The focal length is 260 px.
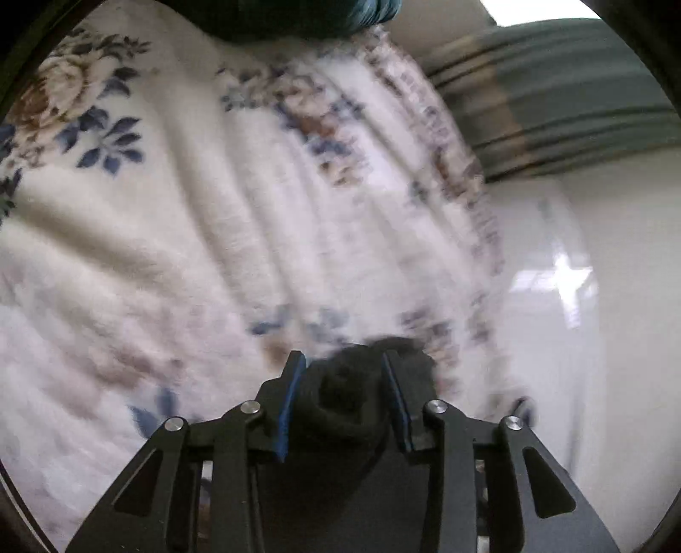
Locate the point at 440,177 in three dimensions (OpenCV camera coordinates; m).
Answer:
(0.213, -0.240, 0.506)

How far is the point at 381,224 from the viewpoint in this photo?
1.045ft

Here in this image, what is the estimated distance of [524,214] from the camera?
40.06 inches

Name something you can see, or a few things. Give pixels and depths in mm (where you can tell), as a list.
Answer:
- striped curtain (553, 93)
- white wall (616, 319)
- black garment (344, 395)
- white floral blanket (191, 238): 142 mm

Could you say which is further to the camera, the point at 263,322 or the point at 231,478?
the point at 263,322

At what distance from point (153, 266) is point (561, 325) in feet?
3.686

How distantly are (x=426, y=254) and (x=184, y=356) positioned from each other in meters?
0.363

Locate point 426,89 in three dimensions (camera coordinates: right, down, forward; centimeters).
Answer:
(29.1, -69.5, 68.7)

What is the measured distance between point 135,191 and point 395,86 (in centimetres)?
57.7

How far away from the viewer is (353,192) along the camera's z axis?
0.285m

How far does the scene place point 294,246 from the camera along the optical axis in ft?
0.681

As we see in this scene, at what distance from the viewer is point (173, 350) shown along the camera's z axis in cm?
12.2

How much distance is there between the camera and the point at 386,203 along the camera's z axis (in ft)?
1.106

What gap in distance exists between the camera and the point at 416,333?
33.7 cm

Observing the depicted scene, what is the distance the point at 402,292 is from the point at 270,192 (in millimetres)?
205

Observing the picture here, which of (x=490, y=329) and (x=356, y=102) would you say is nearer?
(x=356, y=102)

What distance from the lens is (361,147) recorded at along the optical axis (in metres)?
0.317

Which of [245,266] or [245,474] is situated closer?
[245,474]
